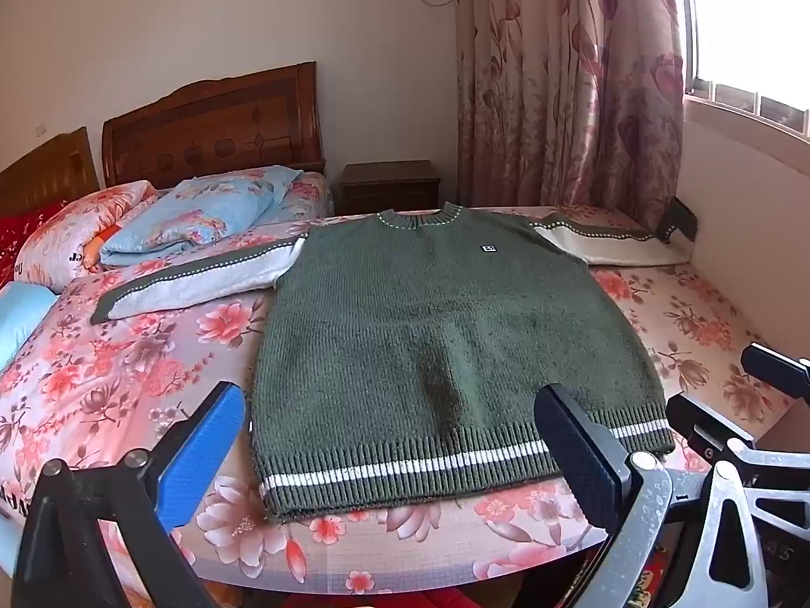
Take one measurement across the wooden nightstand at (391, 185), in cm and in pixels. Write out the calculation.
True span ≈ 45.7 cm
Edge pixels: (341, 189), (438, 183)
Apparent span = sqrt((438 - 341)^2 + (189 - 183)^2) = 97 px
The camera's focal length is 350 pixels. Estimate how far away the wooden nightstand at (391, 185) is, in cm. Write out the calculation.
Distance from the camera = focal length * true span / apparent span = 350 * 45.7 / 97 = 164.9 cm
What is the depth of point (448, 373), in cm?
28.8
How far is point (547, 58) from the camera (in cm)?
70.7
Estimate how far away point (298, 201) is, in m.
1.37
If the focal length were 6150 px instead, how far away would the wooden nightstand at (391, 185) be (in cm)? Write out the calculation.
Distance from the camera = focal length * true span / apparent span = 6150 * 45.7 / 97 = 2897.5 cm
